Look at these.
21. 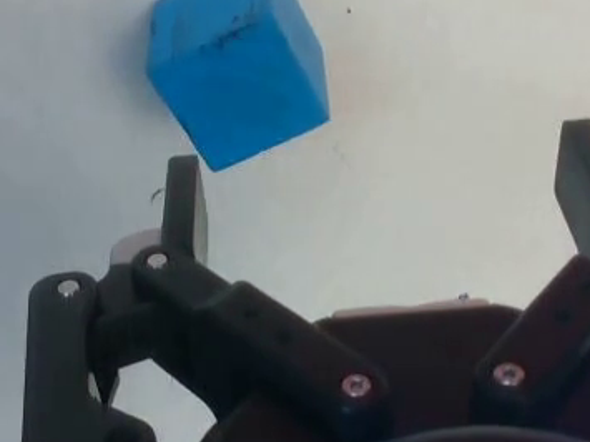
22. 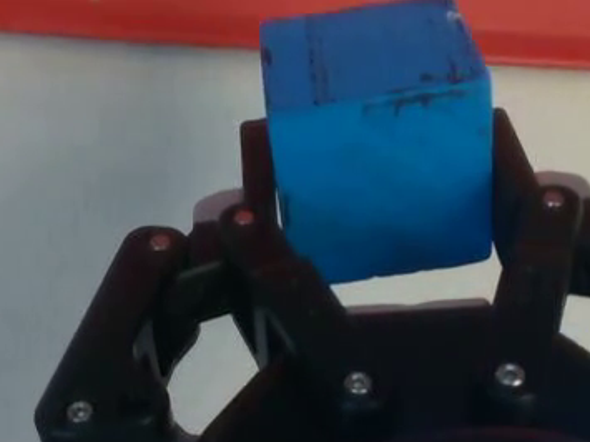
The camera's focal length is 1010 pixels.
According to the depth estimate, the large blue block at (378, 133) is 0.196 m from the camera.
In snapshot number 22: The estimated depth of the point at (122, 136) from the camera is 0.384 m.
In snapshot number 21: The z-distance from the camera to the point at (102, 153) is 0.428 m.
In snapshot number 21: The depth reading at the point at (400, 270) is 0.478 m.
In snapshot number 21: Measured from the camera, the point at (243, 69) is 0.349 m away.
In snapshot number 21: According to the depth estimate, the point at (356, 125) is 0.426 m from the camera.
